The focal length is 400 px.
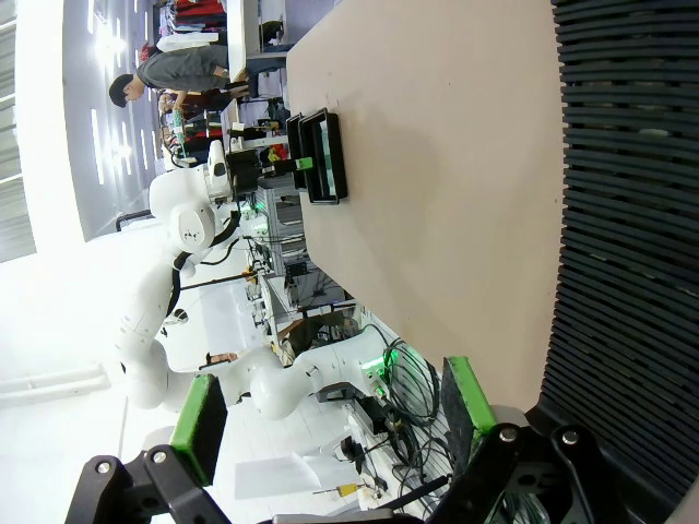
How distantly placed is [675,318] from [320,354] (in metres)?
0.922

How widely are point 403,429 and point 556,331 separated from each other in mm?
853

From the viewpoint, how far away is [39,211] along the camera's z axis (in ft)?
10.275

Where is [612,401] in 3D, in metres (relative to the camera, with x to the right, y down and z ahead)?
(0.206, 0.102, 0.253)

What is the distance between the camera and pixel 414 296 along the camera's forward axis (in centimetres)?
58.9

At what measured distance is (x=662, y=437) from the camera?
0.206m

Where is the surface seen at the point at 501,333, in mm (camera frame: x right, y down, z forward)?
(167, 68, 413)

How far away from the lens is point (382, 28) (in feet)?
1.632

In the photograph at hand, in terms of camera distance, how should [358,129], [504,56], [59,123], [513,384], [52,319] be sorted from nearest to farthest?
[504,56]
[513,384]
[358,129]
[59,123]
[52,319]

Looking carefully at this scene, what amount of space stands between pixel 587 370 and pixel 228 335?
269.1 cm

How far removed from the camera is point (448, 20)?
1.201 ft

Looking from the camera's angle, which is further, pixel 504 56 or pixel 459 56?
pixel 459 56

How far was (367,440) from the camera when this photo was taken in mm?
1265

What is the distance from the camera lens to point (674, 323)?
0.197 m

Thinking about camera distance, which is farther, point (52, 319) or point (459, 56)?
point (52, 319)

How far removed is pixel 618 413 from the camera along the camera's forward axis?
248 millimetres

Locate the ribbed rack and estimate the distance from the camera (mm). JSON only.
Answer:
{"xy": [628, 218], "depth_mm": 222}

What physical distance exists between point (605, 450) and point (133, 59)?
6584 millimetres
